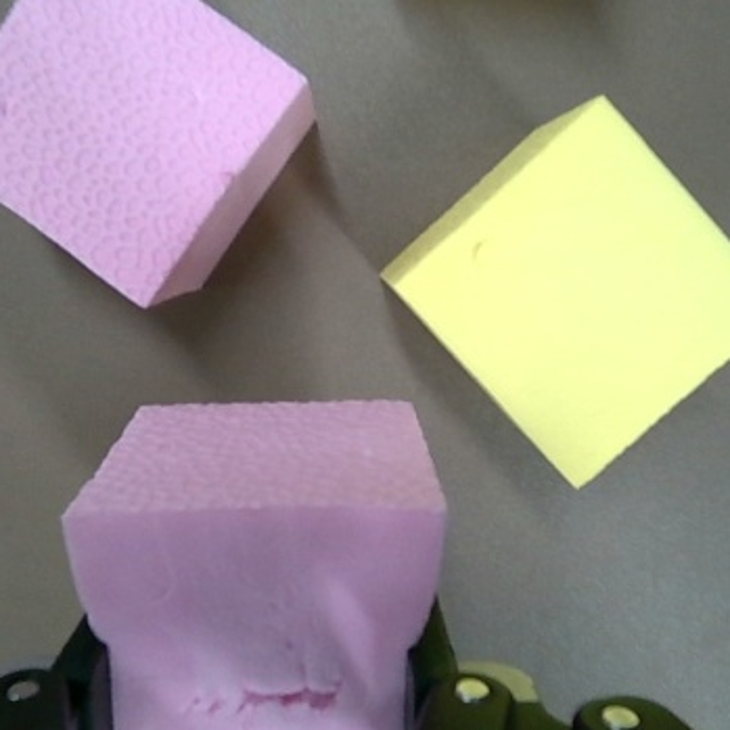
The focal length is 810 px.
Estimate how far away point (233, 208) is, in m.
0.200
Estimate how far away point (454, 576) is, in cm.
24.5
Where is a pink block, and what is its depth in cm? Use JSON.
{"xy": [124, 116], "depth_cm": 17.1}
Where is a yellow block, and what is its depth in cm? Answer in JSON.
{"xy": [578, 283], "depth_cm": 17.4}
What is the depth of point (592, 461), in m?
0.179
